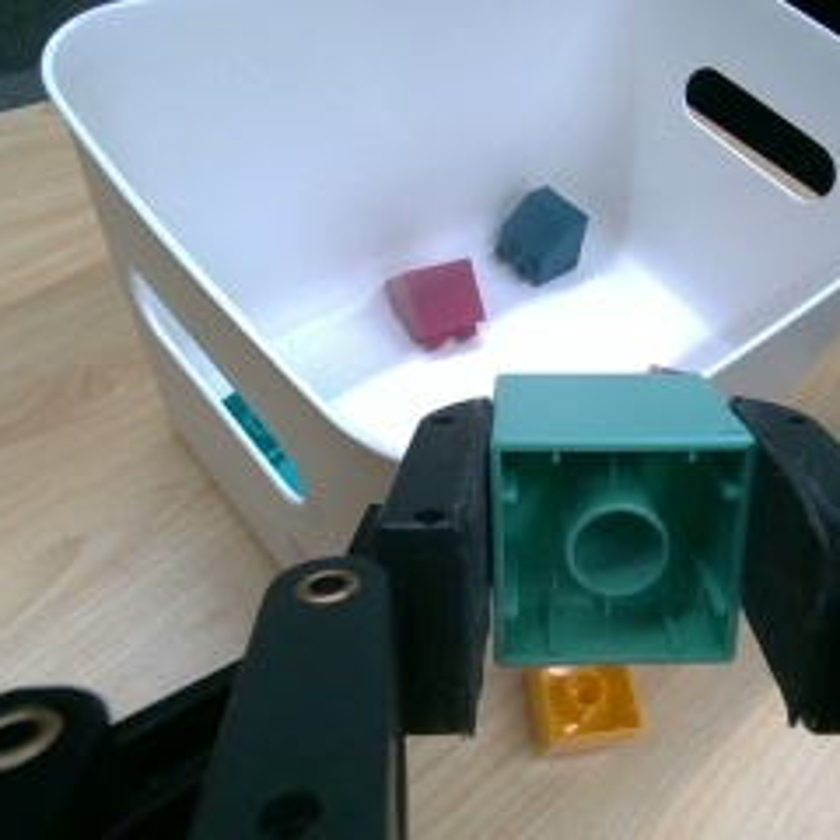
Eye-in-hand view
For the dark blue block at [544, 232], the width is 4.0 centimeters.
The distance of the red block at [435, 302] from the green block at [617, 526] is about 24.1 centimeters.
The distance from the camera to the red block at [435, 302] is 32.9 centimeters.
